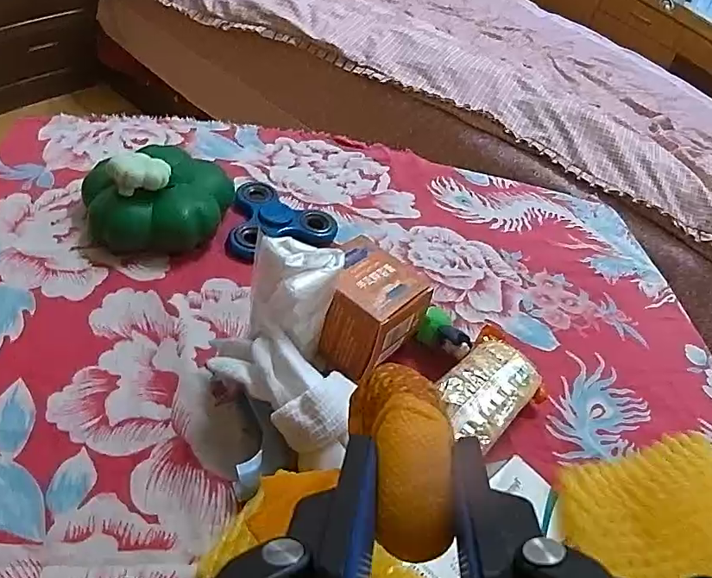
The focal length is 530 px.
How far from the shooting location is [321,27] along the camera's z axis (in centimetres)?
99.8

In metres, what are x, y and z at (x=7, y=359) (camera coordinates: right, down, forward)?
(-0.169, 0.031, 0.214)

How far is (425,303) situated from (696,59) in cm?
307.9

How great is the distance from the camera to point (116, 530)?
0.175m

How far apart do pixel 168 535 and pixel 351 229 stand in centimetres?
23.0

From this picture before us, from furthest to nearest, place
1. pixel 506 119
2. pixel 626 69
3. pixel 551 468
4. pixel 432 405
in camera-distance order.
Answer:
pixel 626 69
pixel 506 119
pixel 551 468
pixel 432 405

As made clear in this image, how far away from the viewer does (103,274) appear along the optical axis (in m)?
0.268

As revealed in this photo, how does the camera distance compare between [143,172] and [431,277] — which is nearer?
[143,172]

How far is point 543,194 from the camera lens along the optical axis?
47.4 centimetres

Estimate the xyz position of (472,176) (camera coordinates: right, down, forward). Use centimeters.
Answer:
(10.2, -10.1, 45.8)

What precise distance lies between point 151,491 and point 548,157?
2.622 feet

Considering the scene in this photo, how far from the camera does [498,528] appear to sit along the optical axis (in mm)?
82

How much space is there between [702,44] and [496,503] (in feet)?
10.617

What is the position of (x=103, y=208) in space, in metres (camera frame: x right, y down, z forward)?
(-0.142, -0.046, 0.271)

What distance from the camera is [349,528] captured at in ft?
0.278

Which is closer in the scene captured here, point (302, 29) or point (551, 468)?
point (551, 468)

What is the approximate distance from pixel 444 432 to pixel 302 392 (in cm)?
8.8

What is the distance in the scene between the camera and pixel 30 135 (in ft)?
1.144

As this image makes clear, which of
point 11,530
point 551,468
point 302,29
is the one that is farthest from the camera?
point 302,29

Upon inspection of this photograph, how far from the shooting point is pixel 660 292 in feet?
1.327

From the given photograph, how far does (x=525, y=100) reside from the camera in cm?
87.2

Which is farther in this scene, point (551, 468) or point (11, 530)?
point (551, 468)

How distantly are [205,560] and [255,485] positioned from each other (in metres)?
0.036
